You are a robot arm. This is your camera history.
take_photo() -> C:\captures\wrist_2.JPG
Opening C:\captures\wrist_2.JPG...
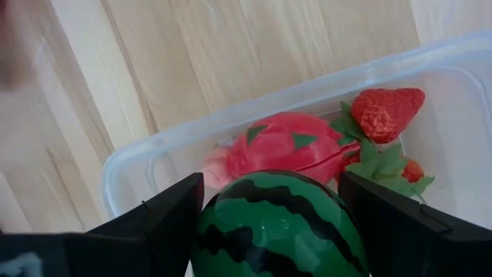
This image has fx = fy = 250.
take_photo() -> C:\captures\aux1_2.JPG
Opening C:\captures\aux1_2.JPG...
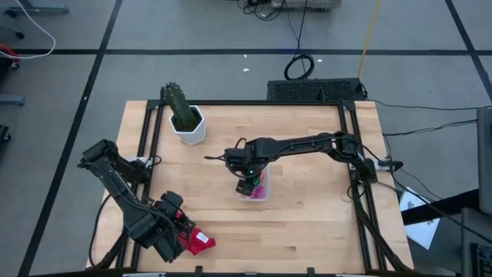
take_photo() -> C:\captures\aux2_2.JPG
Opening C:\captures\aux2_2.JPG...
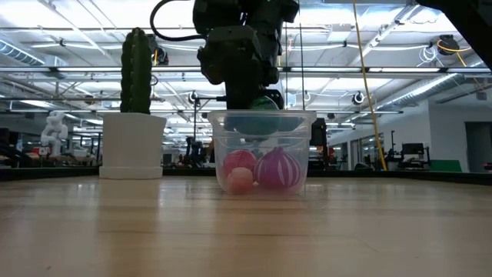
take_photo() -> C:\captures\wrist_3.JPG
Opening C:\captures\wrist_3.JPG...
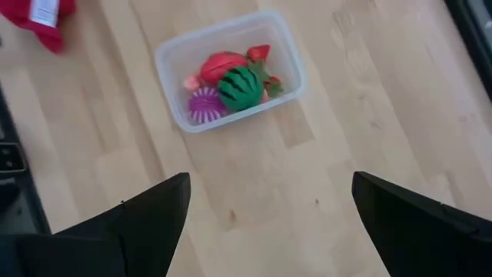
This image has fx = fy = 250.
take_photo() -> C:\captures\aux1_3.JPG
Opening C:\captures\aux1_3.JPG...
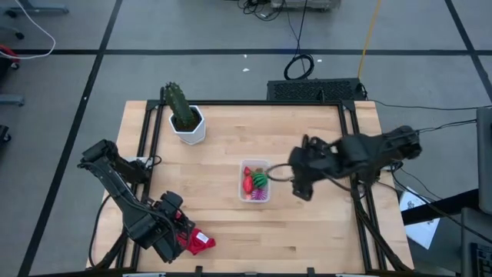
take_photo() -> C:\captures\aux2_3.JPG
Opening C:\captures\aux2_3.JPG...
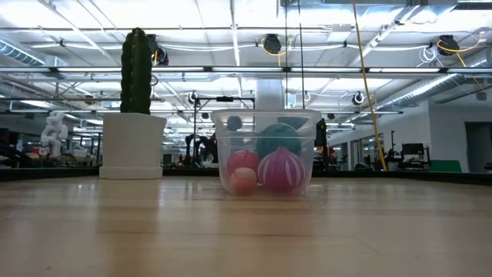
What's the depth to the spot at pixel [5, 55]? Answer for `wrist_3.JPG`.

15.0 inches

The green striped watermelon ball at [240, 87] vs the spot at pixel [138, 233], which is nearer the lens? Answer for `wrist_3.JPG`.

The spot at pixel [138, 233]

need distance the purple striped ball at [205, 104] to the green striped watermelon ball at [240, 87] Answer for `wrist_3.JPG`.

2.4 inches

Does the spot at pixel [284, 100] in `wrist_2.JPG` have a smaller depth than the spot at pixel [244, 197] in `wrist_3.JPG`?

Yes

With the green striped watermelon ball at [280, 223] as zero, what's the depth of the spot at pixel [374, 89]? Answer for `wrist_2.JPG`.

2.8 inches

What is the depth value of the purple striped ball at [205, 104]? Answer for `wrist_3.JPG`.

13.6 inches

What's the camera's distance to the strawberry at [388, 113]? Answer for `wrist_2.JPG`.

5.1 inches

